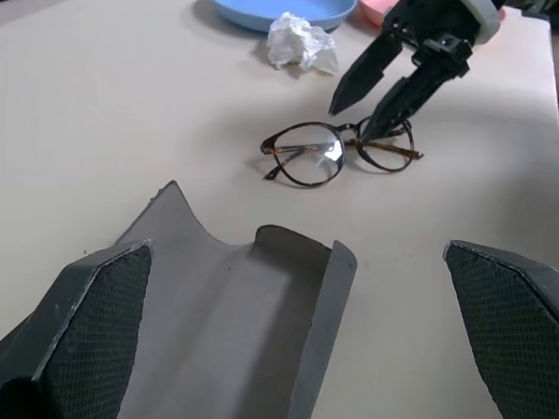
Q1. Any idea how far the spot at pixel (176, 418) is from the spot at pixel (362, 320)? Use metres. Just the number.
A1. 0.100

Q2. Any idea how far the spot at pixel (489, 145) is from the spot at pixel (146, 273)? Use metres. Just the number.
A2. 0.331

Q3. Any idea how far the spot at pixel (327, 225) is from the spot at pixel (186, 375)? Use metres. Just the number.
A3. 0.125

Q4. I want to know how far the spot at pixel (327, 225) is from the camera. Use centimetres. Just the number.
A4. 26.7

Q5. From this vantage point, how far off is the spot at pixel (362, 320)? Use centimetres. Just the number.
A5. 21.5

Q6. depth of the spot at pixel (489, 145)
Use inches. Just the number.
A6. 13.8

